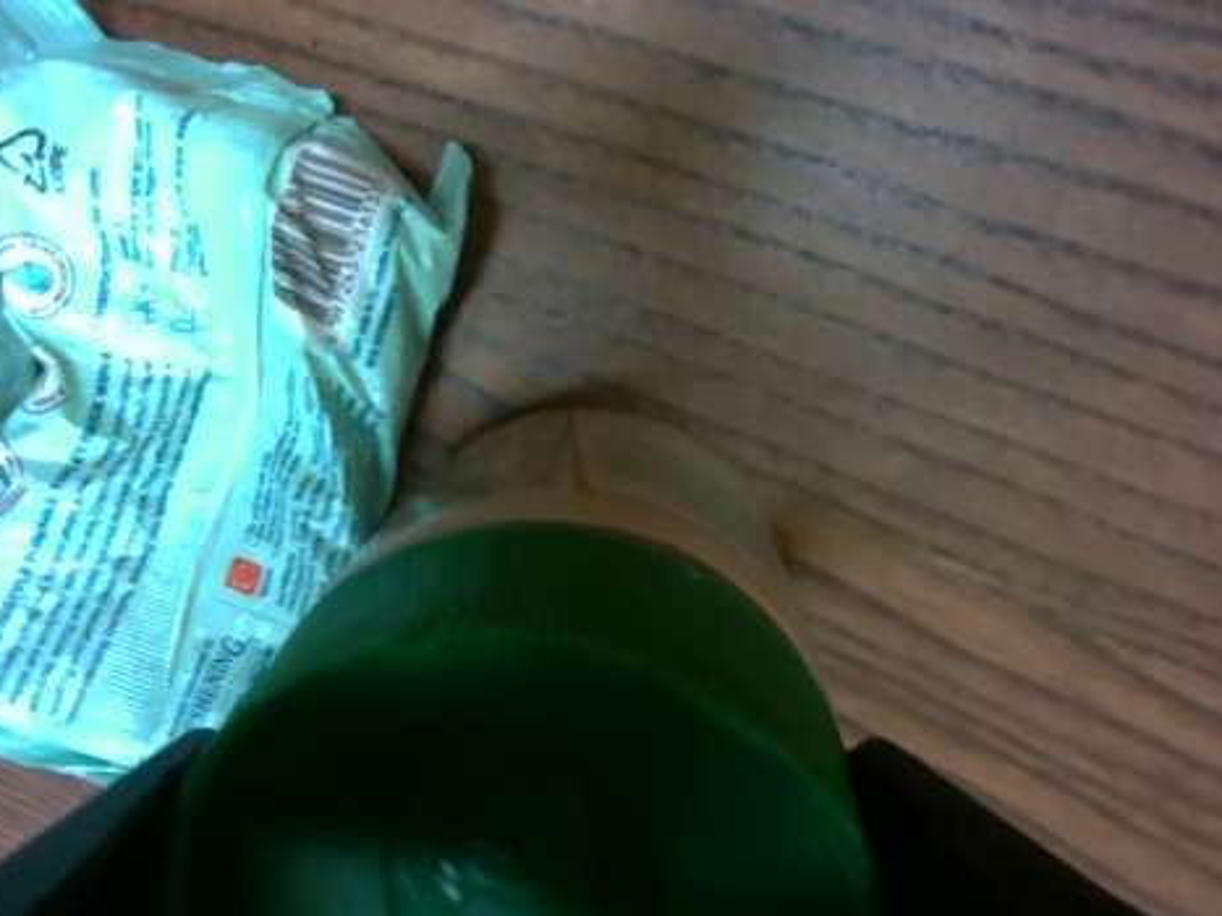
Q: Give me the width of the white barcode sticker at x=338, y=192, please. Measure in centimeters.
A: 1.3 cm.
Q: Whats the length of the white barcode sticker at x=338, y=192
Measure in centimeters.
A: 2.3 cm.
